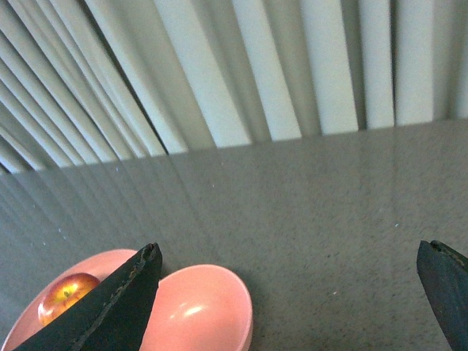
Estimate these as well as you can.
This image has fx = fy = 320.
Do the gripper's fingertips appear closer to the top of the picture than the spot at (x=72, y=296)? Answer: yes
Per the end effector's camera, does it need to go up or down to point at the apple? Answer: down
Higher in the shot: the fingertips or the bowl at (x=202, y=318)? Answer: the fingertips
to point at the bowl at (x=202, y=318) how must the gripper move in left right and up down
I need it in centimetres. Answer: 6.7 centimeters left / 24.6 centimeters down
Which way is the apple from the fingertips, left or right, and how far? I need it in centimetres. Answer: 22.6 centimeters left
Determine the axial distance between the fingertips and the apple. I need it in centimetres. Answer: roughly 17.2 centimeters
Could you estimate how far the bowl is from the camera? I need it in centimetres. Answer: roughly 35.7 centimeters
